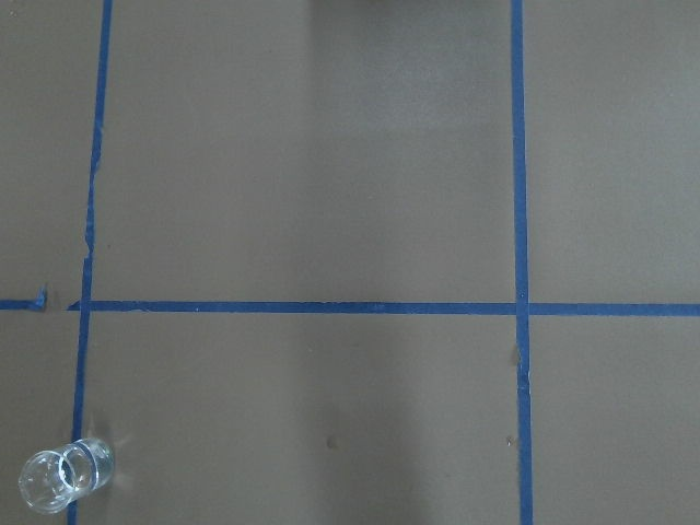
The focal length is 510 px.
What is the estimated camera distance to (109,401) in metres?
0.469

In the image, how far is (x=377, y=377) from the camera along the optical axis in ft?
1.435

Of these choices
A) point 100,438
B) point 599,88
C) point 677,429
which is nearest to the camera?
point 677,429

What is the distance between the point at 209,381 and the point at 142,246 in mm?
142

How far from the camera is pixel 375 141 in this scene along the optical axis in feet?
1.505

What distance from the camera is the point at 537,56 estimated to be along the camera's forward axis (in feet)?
1.462

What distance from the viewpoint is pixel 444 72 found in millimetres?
456

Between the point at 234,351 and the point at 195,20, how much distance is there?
0.324m

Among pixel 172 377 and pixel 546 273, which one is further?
pixel 172 377

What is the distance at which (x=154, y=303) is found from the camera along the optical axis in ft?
1.550

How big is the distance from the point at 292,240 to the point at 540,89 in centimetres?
25.6

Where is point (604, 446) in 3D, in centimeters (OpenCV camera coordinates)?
(20.4, 15.0, 40.8)

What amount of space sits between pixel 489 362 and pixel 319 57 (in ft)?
1.038

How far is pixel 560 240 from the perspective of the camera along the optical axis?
428 millimetres

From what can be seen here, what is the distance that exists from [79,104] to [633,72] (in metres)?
0.520

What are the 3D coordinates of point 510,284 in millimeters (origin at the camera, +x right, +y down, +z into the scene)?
(135, 21, 430)

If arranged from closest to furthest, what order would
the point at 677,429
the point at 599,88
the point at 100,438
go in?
the point at 677,429 → the point at 599,88 → the point at 100,438

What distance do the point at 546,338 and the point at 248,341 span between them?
0.257 meters

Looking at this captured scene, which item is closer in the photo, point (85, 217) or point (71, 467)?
point (71, 467)

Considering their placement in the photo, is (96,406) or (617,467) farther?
(96,406)

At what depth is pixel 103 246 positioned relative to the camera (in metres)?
0.485

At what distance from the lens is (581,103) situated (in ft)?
1.433

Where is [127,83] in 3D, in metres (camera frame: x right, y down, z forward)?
(-0.221, -0.175, 0.500)
